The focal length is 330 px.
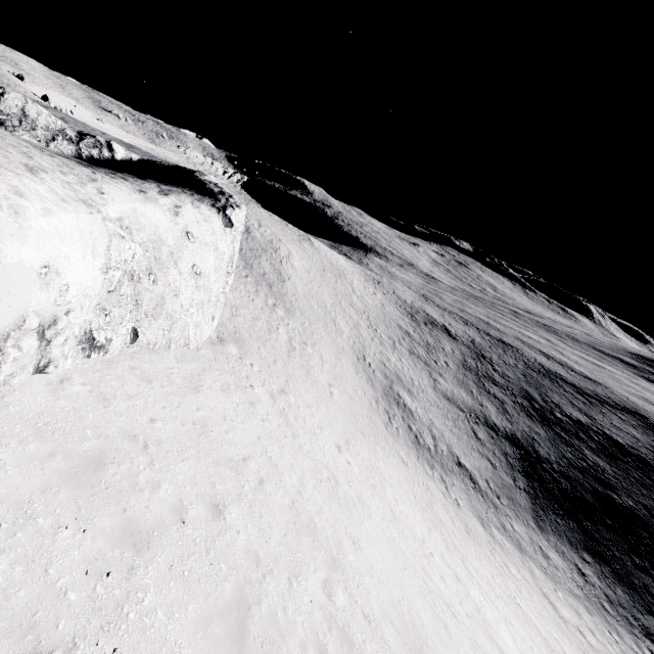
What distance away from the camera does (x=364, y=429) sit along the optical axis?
27.5 meters

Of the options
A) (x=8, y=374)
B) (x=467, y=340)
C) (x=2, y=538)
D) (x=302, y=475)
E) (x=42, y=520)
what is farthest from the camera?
(x=467, y=340)

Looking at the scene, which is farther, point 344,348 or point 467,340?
point 467,340

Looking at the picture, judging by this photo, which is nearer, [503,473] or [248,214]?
[503,473]

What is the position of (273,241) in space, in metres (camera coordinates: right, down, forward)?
(-7.29, -11.60, 44.44)

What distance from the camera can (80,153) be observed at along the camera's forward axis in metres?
17.5

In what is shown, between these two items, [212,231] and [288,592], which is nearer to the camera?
[288,592]

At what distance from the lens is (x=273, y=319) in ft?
97.7

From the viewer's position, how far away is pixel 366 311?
175 ft

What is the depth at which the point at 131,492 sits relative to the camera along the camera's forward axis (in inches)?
273

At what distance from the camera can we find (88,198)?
9.70 m

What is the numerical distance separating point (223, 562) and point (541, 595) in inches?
1116

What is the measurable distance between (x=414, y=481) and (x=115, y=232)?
87.3 ft

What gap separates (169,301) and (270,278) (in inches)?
916

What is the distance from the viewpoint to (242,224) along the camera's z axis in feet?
63.8

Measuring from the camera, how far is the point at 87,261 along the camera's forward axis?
27.4ft

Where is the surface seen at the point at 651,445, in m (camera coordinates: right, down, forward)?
(55.66, 20.25, 56.09)

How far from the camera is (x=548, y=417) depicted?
175 ft

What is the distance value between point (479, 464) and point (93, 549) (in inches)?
1559

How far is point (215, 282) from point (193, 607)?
47.0 feet

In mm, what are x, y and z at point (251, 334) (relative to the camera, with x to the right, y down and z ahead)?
(-5570, 568, 24250)

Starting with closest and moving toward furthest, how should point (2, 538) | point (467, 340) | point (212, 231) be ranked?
point (2, 538) → point (212, 231) → point (467, 340)

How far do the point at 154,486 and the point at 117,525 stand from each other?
1.40 meters
